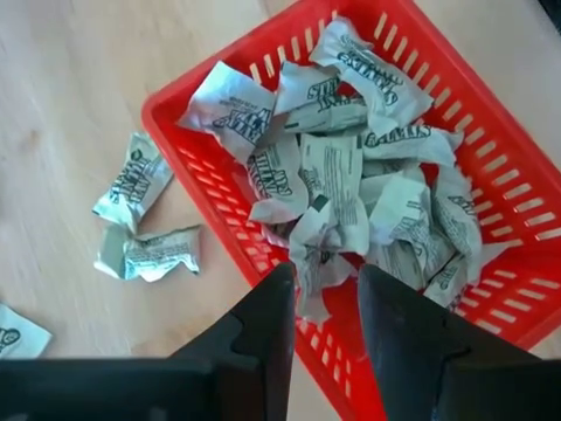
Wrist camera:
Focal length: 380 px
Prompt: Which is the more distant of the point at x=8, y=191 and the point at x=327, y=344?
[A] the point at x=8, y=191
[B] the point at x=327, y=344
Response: A

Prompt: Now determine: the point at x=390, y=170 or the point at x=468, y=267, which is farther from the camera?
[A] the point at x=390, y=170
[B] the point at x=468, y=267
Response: A

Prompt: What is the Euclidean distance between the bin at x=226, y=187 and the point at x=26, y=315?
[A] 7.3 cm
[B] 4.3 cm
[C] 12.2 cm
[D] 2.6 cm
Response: C

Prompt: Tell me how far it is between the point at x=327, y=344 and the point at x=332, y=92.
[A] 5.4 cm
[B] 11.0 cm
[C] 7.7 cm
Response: B

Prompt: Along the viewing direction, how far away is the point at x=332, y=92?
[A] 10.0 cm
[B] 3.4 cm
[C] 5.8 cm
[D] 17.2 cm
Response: D

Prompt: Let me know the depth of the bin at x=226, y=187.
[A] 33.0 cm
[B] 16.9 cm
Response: B

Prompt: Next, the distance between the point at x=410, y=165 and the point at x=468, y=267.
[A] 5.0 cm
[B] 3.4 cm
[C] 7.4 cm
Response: A

